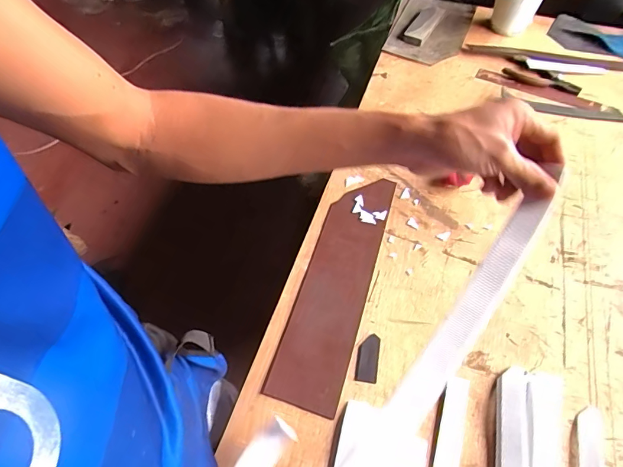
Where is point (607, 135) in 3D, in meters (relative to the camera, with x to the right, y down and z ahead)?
(0.562, -0.185, 0.802)

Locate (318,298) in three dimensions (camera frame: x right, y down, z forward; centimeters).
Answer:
(1.0, 9.7, 63.4)

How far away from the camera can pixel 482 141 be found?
337mm

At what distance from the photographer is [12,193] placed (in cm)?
21.3

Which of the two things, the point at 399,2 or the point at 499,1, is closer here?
the point at 499,1

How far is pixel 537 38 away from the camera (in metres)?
0.980

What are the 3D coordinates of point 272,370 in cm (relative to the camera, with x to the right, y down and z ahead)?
(-5.3, 18.8, 57.8)

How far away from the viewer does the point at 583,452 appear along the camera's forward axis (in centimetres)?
50.7

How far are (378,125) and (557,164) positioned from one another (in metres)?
0.149

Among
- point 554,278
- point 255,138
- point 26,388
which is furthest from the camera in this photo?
point 554,278

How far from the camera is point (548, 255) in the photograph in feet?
2.204

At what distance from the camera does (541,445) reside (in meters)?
0.511

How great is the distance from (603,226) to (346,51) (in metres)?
0.792

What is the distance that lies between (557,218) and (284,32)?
1.907 metres

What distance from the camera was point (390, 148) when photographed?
35.7cm

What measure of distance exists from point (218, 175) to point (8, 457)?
0.806 feet

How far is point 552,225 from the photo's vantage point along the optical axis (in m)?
0.693

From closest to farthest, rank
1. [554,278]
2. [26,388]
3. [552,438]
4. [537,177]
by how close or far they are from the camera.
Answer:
[26,388]
[537,177]
[552,438]
[554,278]

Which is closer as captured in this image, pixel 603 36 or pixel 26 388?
pixel 26 388

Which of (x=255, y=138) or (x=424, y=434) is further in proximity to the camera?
(x=424, y=434)

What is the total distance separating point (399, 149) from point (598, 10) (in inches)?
39.84

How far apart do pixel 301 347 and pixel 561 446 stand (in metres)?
0.342

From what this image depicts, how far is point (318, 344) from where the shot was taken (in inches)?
23.51
